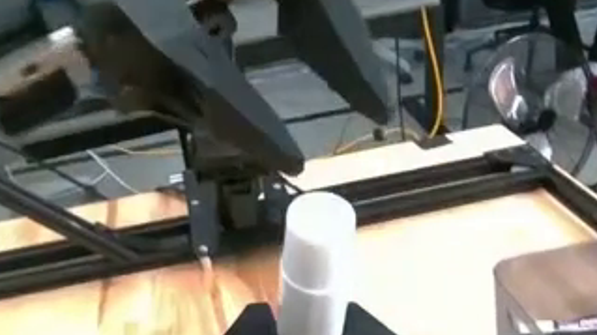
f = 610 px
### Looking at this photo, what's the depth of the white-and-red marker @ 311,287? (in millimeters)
86 millimeters

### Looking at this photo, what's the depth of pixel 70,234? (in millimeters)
645 millimeters

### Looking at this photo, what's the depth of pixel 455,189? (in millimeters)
752 millimeters

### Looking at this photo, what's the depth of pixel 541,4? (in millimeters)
2661 millimeters

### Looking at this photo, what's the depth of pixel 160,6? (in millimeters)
185 millimeters

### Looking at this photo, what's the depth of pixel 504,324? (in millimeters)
499 millimeters

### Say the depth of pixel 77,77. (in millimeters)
205 millimeters

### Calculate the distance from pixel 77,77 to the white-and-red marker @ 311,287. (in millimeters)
150 millimeters

